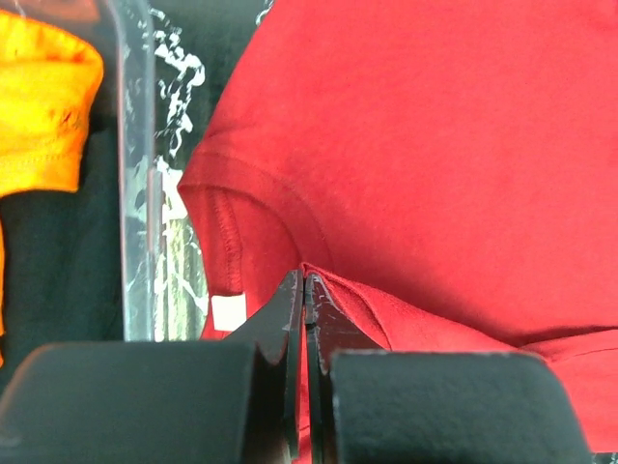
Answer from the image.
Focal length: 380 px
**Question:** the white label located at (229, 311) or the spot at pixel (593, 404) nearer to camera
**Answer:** white label located at (229, 311)

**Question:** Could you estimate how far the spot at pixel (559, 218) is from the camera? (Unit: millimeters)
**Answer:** 283

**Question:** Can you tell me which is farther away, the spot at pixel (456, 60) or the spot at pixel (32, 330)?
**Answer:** spot at pixel (456, 60)

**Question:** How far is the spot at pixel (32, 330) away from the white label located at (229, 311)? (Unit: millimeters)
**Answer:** 109

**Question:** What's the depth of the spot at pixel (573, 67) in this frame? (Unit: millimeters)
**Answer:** 262

